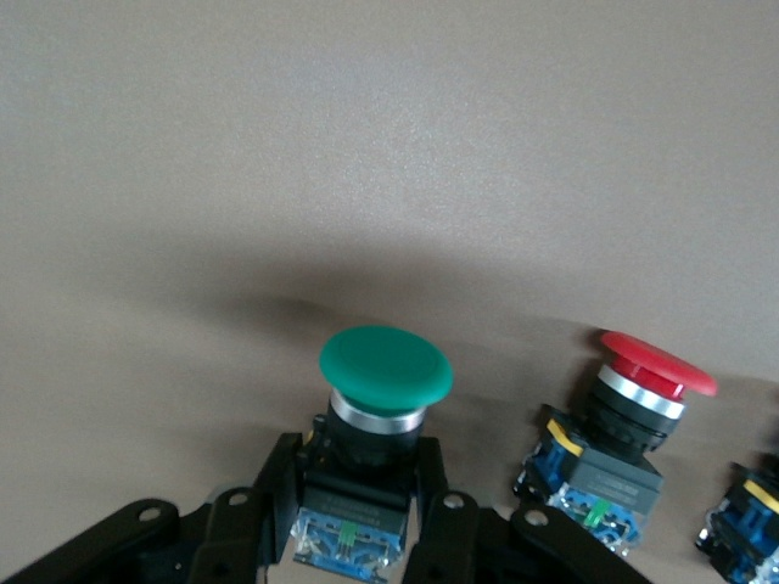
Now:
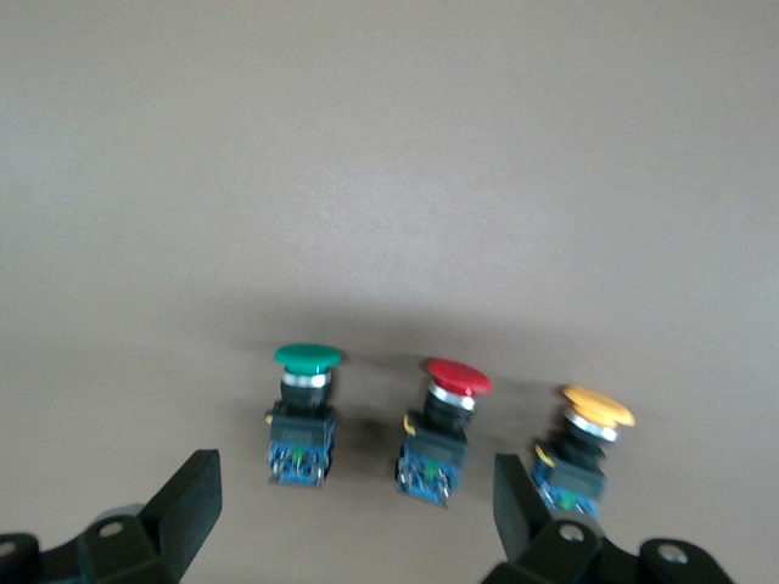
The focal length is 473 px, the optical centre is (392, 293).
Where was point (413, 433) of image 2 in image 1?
[575, 450]
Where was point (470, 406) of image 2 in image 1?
[676, 415]
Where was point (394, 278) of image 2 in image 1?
[555, 187]
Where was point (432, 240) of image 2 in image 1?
[628, 128]
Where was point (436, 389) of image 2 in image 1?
[618, 382]
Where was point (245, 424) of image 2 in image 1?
[277, 409]
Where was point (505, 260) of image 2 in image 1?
[743, 176]
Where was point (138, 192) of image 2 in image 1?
out of view
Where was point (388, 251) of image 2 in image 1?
[551, 139]
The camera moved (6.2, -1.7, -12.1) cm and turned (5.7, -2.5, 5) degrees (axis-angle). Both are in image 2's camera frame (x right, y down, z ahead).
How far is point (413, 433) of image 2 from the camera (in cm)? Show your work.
Same point in image 1: (575, 450)
Lens distortion: small
With the camera's turn undone = (575, 450) rotated by (-5.7, 2.5, -5) degrees = (623, 489)
Parallax in x = 623 - 413 = 210 px
Pixels from centre = 623 - 392 = 231 px
Depth = (focal length * move right - pixels from centre * move ahead) / parallax = (473 * 6.2 - 231 * (-12.1)) / 210 = (2932.6 - (-2795.1)) / 210 = 5727.7 / 210 = 27.3 cm
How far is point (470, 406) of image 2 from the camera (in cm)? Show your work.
Same point in image 1: (676, 415)
Lens distortion: small
With the camera's turn undone = (676, 415) rotated by (-5.7, 2.5, -5) degrees = (726, 443)
Parallax in x = 726 - 470 = 256 px
Pixels from centre = 726 - 392 = 334 px
Depth = (focal length * move right - pixels from centre * move ahead) / parallax = (473 * 6.2 - 334 * (-12.1)) / 256 = (2932.6 - (-4041.4)) / 256 = 6974 / 256 = 27.2 cm
